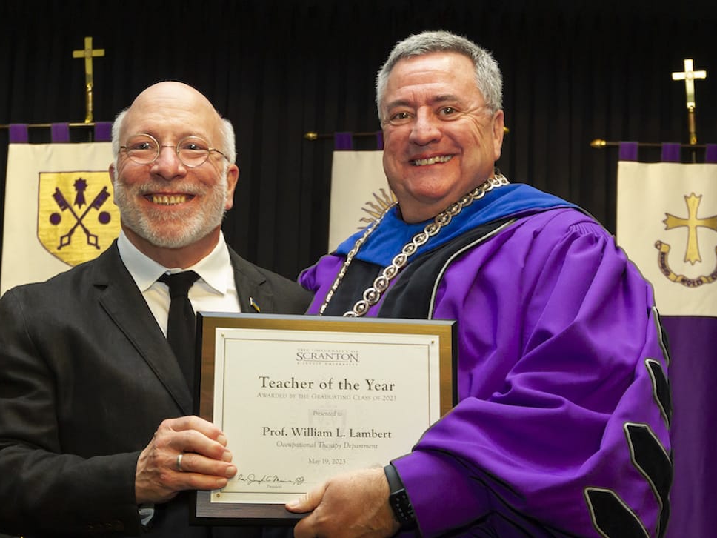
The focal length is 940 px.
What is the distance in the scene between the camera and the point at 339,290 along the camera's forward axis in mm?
2298

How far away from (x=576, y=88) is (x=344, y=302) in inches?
145

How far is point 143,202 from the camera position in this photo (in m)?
2.26

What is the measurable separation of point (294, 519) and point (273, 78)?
162 inches

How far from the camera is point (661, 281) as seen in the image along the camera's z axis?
5.04m

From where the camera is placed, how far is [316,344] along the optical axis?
1.75 metres

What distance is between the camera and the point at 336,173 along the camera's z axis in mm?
5123

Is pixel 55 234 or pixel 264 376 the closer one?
pixel 264 376

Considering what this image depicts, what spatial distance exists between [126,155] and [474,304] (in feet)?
3.10

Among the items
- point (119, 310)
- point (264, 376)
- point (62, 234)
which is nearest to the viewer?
point (264, 376)

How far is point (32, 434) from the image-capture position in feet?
6.52

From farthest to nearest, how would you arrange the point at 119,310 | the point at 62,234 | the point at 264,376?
the point at 62,234, the point at 119,310, the point at 264,376

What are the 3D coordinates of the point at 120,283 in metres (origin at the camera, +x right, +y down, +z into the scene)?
(-0.55, 0.03, 2.19)

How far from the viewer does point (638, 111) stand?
5.46m

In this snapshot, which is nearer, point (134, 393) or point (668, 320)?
point (134, 393)

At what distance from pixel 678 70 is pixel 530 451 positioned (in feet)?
14.4

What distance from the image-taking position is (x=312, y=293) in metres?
2.54

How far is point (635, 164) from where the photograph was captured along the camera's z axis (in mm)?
5138

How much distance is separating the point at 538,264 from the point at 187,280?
85cm

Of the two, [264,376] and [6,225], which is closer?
[264,376]

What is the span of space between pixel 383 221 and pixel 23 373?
3.01ft

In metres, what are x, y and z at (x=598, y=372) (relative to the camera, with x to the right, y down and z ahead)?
(0.44, 0.19, 1.70)

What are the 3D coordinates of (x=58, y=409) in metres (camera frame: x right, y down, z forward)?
(-0.65, 0.30, 2.05)
